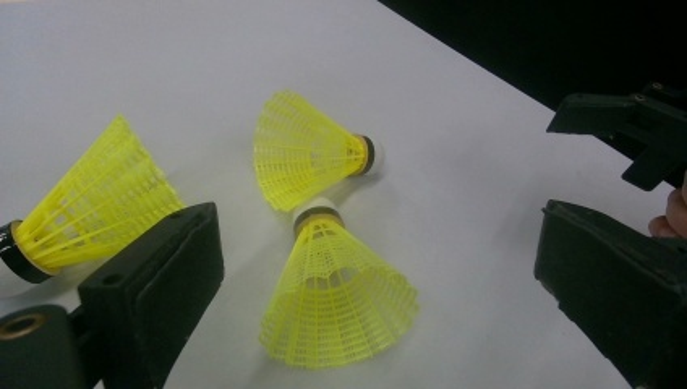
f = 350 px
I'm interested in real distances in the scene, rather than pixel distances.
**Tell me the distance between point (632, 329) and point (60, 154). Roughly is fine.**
Approximately 0.25 m.

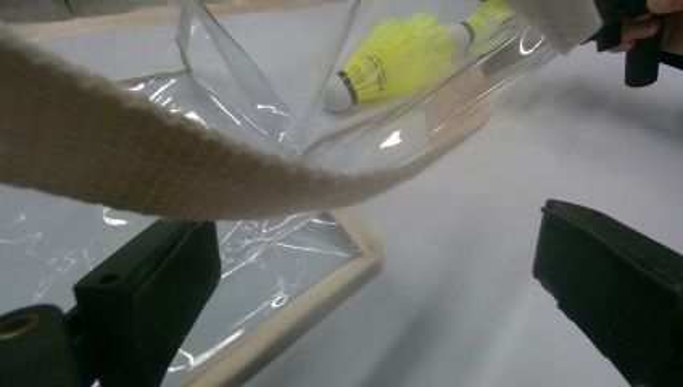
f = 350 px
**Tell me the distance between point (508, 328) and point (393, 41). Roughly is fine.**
Approximately 0.22 m.

